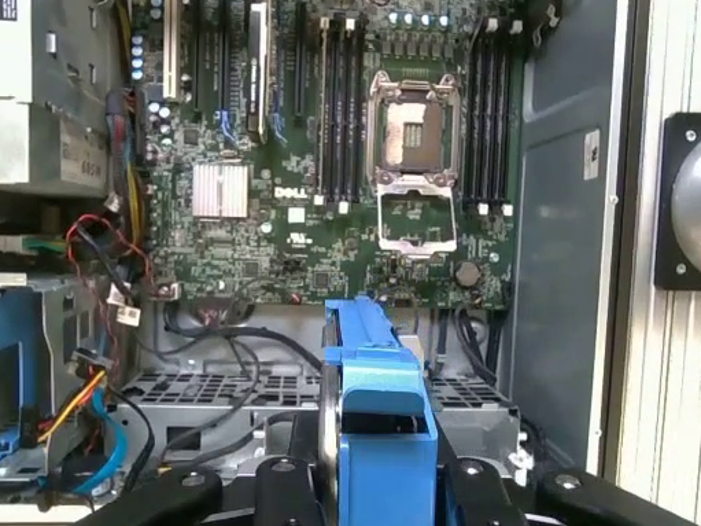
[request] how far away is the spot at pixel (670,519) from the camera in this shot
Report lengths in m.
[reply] I'd estimate 0.10 meters.
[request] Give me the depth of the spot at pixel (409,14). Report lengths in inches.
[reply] It's roughly 17 inches from the lens.
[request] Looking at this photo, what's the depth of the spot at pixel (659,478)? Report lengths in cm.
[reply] About 53 centimeters from the camera.
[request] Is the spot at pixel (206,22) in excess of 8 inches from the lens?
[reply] yep
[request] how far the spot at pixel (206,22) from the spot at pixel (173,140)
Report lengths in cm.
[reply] The distance is about 10 centimeters.
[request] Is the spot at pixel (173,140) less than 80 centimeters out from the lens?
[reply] yep
